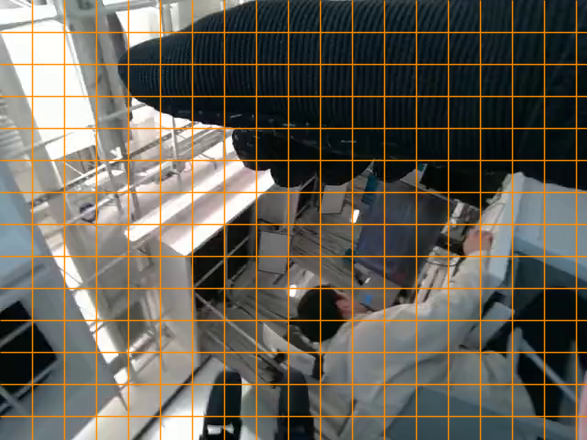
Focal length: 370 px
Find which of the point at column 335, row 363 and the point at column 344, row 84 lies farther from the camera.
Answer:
point at column 335, row 363
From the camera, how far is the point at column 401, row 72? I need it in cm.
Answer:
6.0
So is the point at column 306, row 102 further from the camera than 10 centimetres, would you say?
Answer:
no
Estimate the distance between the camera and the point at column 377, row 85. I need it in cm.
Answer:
6.2
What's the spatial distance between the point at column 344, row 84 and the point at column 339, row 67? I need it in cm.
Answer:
0.3
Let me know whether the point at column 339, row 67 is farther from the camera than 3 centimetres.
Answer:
yes
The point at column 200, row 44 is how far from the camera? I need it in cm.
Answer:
7.4
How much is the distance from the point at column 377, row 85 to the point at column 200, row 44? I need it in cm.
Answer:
3.7
